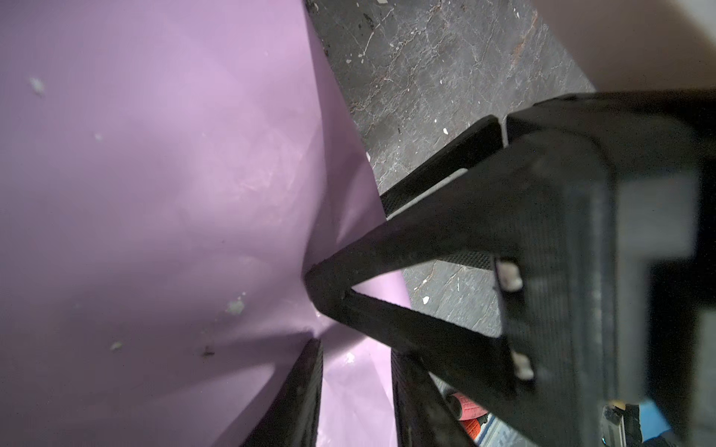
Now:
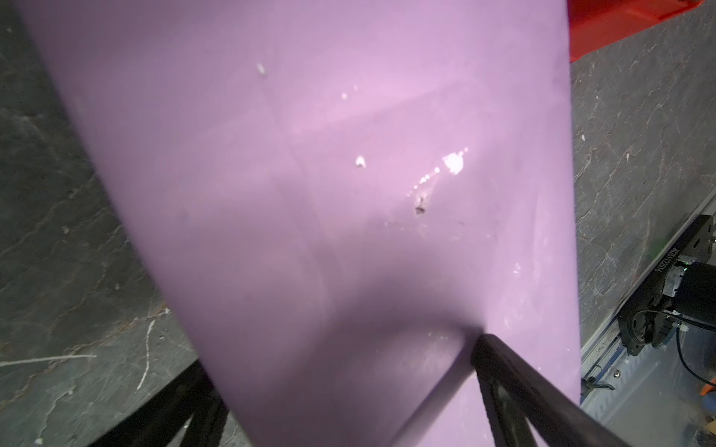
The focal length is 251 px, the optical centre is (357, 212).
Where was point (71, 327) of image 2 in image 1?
out of view
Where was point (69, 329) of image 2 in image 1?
out of view
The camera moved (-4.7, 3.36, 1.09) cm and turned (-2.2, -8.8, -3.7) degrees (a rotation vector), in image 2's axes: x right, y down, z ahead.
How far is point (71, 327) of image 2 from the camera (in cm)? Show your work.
In image 1: out of view, so can't triangulate
Estimated depth ~ 10.5 cm
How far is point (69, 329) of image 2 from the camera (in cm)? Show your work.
In image 1: out of view, so can't triangulate
Estimated depth ~ 10.4 cm
